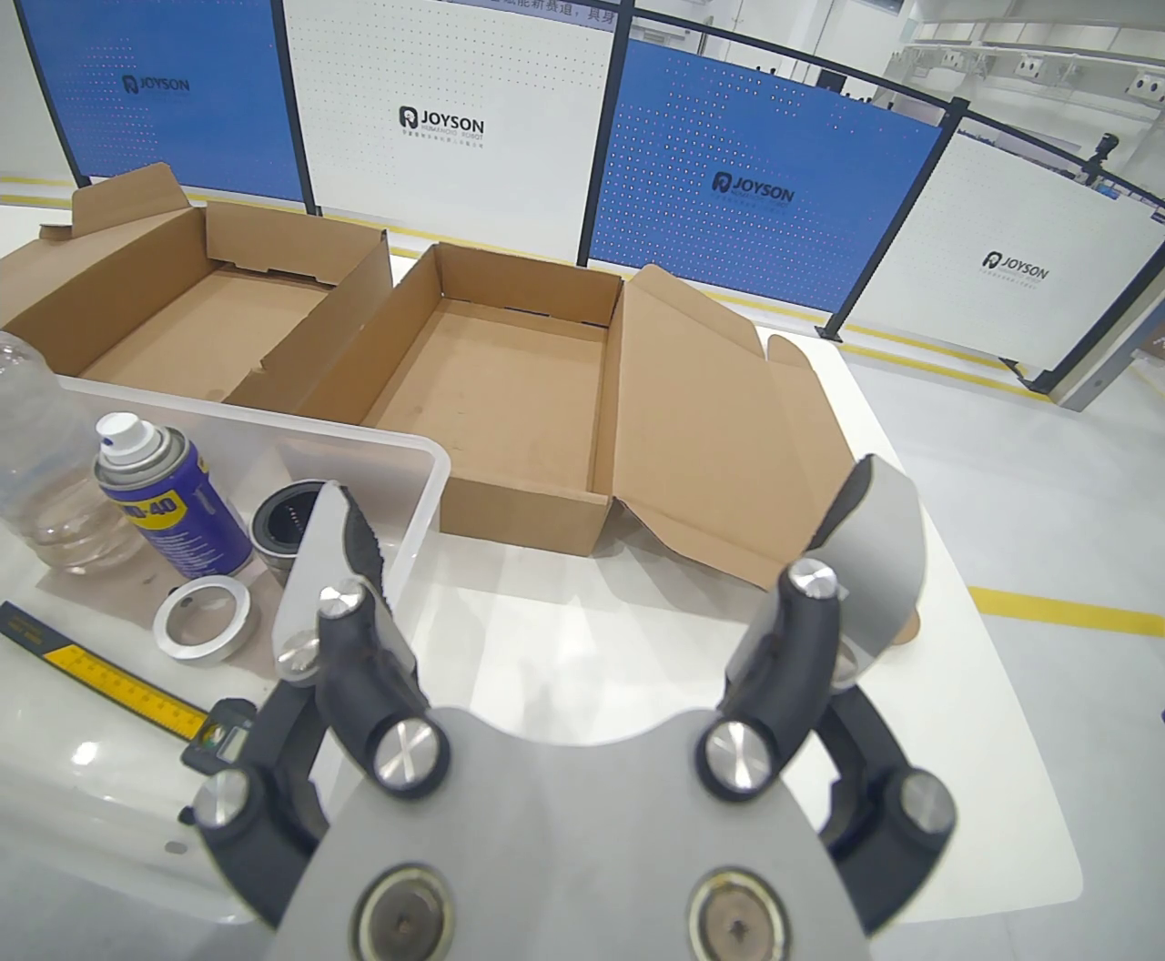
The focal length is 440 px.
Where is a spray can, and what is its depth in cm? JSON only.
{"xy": [147, 469], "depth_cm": 19.3}
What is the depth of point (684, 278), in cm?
236.5
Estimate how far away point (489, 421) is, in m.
0.39
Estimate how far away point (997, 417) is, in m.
2.09
